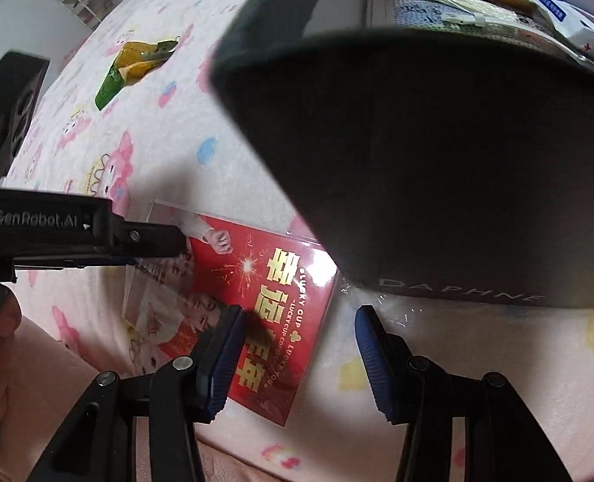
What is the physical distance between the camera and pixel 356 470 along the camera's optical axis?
4.08 inches

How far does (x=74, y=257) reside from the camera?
3.06 inches

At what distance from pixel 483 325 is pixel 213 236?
0.497 feet

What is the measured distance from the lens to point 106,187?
21.9 cm

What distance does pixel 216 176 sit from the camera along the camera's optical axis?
168 millimetres

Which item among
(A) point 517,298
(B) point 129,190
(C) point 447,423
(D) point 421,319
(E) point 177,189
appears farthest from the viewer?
(B) point 129,190

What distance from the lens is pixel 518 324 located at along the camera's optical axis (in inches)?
3.72

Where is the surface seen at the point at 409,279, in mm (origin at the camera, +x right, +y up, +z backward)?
(41, -14, -93)

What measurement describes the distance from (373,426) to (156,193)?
0.684 feet

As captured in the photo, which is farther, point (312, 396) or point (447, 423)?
point (312, 396)

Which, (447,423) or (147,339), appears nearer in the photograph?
(447,423)

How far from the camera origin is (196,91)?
0.209 meters

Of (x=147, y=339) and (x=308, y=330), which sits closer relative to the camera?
(x=308, y=330)

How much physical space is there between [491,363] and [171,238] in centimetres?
18.2

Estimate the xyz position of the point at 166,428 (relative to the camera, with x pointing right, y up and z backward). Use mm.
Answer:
(-32, -46, -49)

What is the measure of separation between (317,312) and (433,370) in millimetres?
63

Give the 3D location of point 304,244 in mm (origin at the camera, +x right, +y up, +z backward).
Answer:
(4, -2, -133)

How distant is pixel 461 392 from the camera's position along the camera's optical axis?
0.209 feet

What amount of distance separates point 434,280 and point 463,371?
0.057 meters

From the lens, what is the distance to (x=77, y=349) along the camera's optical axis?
0.168 m

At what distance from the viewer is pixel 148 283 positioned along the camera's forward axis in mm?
164

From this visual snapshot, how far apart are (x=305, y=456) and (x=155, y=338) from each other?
0.118 meters

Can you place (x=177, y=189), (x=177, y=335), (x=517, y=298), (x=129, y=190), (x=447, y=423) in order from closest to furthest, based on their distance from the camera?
(x=447, y=423) → (x=517, y=298) → (x=177, y=335) → (x=177, y=189) → (x=129, y=190)
